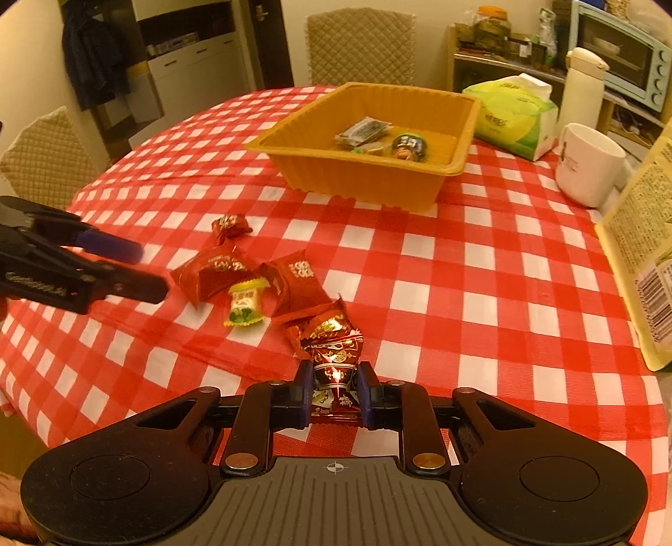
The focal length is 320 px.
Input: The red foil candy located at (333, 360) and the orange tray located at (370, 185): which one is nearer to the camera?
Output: The red foil candy, I think.
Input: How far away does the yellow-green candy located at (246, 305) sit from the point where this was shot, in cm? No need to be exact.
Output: Maybe 23 centimetres.
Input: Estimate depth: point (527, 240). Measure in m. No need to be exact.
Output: 0.27 metres or so.
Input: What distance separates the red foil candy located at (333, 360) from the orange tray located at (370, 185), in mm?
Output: Looks like 201 millimetres.
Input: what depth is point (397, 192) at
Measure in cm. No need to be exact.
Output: It's about 29 centimetres away.
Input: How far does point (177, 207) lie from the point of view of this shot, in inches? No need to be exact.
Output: 14 inches from the camera.
